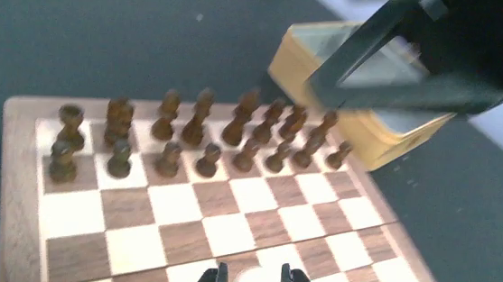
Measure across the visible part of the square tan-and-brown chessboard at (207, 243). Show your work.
Physical size ≈ 29.3 cm
Edge pixels: (0, 237), (416, 251)
Size in pixels = sqrt((416 - 0)^2 + (251 - 237)^2) = 416 px
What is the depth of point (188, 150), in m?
0.274
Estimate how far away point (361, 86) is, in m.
0.145
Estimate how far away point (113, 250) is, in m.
0.203
